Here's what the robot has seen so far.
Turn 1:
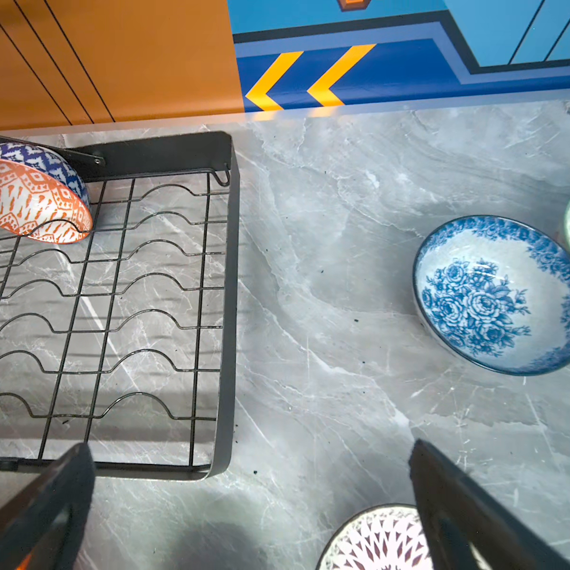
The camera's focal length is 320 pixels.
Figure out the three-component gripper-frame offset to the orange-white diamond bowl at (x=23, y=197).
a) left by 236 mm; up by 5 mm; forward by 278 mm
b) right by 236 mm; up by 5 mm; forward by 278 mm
a) left by 236 mm; up by 5 mm; forward by 278 mm
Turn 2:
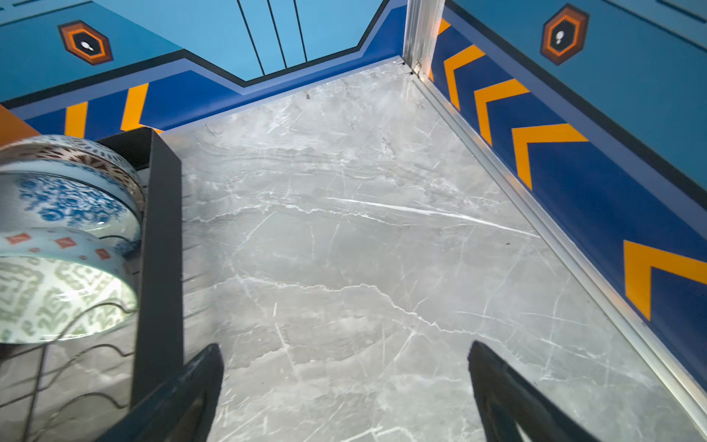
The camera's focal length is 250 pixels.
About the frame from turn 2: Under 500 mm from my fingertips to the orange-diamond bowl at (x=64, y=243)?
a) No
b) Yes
b) Yes
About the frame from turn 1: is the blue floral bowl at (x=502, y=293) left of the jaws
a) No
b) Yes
a) No
